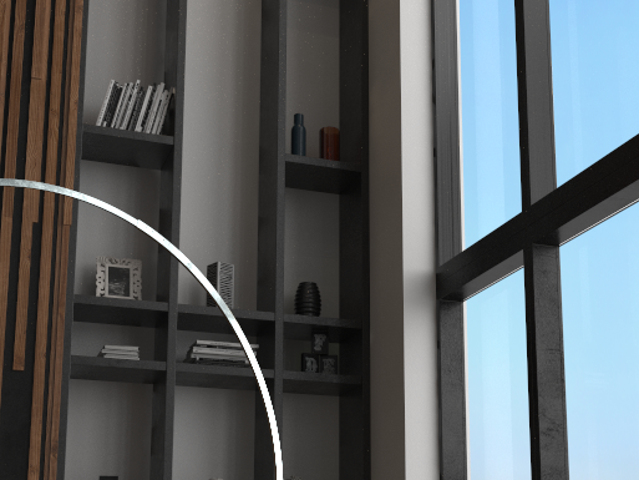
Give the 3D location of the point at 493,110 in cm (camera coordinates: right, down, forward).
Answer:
(78, -57, 494)

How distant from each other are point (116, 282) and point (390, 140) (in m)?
1.48

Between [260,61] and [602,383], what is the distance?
2910 millimetres

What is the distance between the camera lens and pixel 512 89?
4791mm

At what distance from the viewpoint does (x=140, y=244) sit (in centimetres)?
546

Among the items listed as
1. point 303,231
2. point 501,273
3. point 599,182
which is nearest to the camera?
point 599,182

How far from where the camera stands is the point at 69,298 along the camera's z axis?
492 centimetres

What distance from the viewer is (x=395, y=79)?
540cm

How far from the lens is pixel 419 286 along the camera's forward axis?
198 inches

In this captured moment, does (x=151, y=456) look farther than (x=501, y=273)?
Yes

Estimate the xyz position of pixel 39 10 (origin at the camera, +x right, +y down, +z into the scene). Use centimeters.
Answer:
(-125, -101, 511)

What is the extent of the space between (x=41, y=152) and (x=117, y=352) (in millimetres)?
932

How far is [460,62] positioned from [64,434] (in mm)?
2538

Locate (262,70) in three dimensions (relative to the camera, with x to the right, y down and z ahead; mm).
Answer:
(-298, -883, 5935)

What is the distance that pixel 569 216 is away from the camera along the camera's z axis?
3.99 metres

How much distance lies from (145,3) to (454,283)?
2.28 m

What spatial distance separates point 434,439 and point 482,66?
5.65 feet

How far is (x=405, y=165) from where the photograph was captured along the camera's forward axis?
5200 mm

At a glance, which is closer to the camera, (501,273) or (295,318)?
(501,273)

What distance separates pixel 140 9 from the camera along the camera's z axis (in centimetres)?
585

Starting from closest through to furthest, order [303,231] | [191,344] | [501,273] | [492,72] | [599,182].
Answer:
[599,182]
[501,273]
[492,72]
[191,344]
[303,231]

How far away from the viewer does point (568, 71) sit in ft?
14.3

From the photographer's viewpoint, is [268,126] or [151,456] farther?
[268,126]
